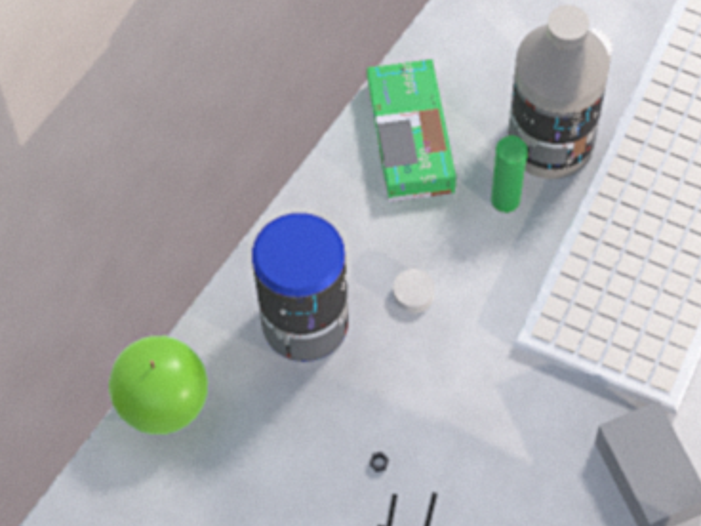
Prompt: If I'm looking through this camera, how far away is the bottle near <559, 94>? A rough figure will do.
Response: About 4 feet.

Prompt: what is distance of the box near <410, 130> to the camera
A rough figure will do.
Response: About 5 feet.

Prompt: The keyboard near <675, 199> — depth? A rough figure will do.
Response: About 5 feet.

